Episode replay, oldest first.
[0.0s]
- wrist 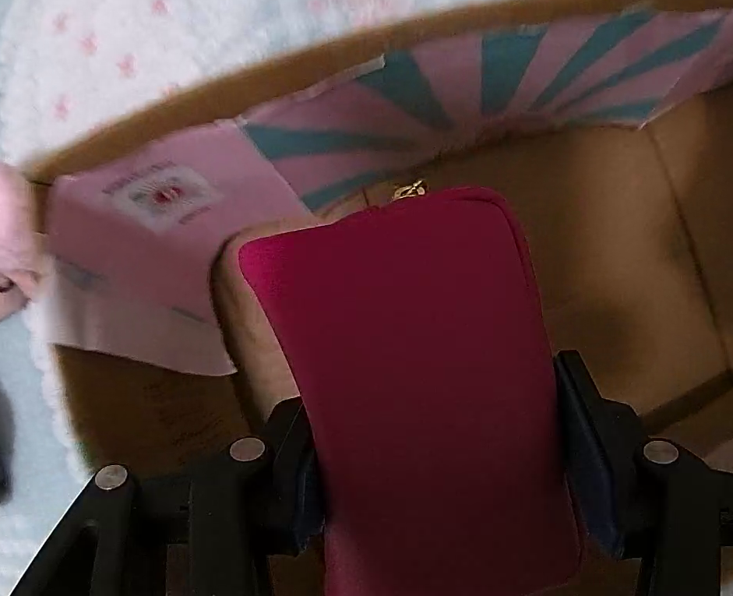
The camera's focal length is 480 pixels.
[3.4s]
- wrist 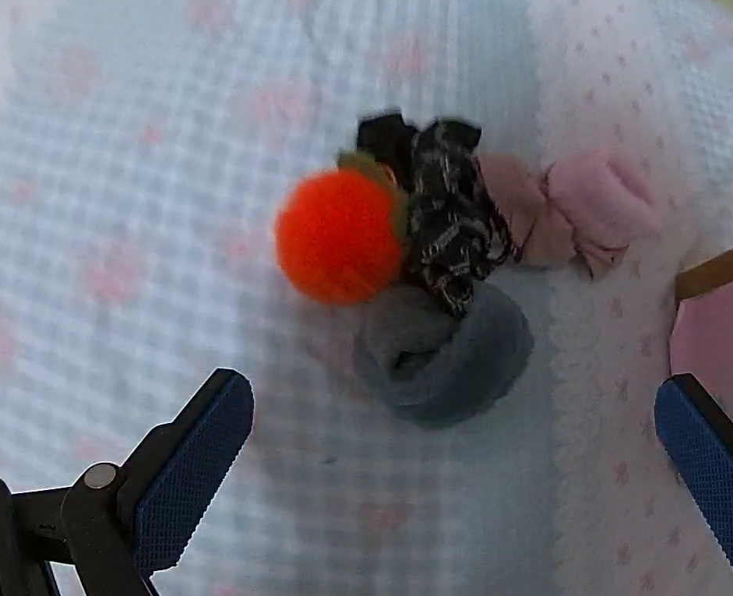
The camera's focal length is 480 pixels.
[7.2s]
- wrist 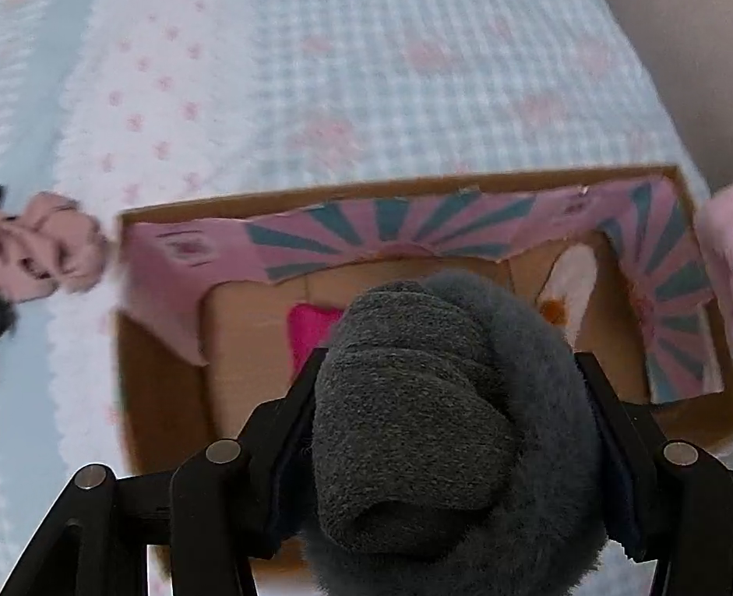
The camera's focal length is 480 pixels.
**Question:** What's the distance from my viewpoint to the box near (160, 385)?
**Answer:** 0.236 m

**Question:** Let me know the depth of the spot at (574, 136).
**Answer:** 0.345 m

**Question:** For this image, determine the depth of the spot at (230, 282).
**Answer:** 0.302 m

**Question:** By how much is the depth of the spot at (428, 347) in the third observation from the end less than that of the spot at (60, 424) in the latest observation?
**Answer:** 0.192 m

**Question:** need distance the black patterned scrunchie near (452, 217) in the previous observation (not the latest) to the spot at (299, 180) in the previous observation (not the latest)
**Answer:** 0.107 m

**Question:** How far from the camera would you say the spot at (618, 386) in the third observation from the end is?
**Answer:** 0.180 m

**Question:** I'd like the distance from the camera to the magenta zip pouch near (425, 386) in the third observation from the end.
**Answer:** 0.090 m

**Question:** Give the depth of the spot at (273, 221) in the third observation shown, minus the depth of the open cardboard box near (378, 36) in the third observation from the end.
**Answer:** 0.136 m

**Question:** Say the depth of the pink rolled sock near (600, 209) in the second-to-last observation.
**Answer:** 0.261 m

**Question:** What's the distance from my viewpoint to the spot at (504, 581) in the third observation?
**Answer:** 0.067 m

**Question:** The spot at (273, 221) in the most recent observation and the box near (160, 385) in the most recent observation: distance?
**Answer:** 0.105 m

